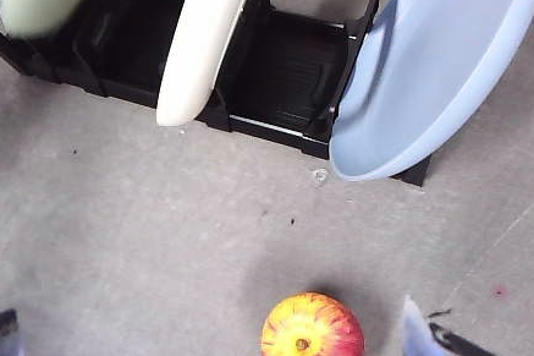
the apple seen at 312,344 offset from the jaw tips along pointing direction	8 inches.
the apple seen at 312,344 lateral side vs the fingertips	Right.
